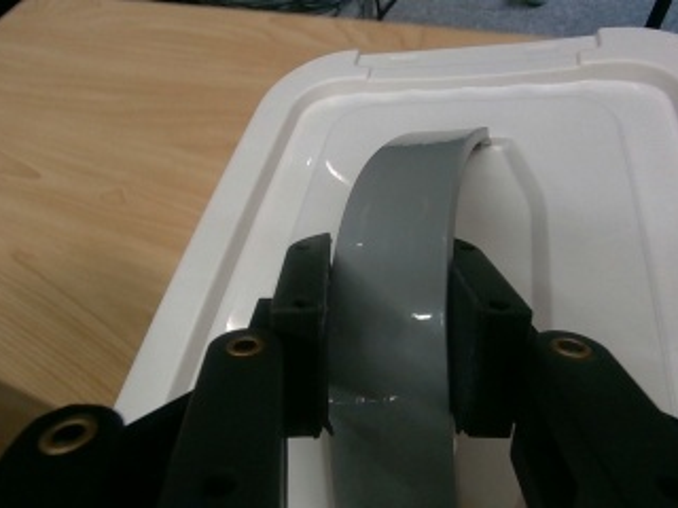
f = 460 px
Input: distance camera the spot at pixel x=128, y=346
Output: I'd estimate 22.7 centimetres.
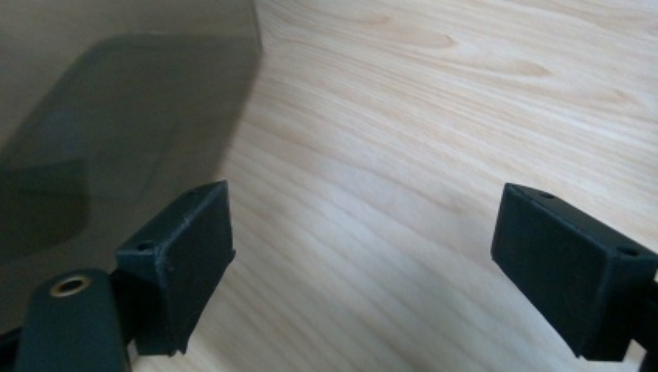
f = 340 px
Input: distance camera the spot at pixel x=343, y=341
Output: I'd estimate 11.3 centimetres.
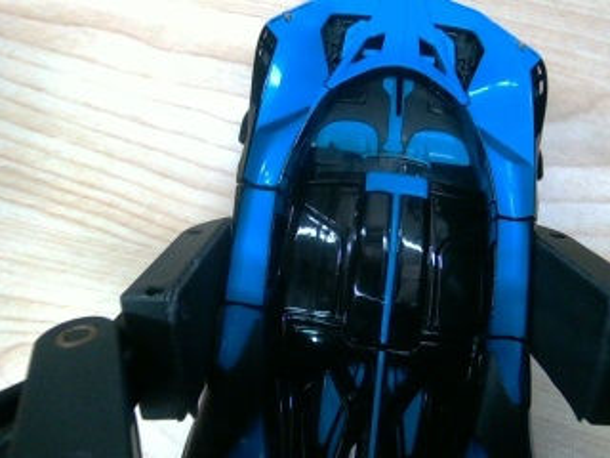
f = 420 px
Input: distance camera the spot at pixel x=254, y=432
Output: I'd estimate 7.5 centimetres.
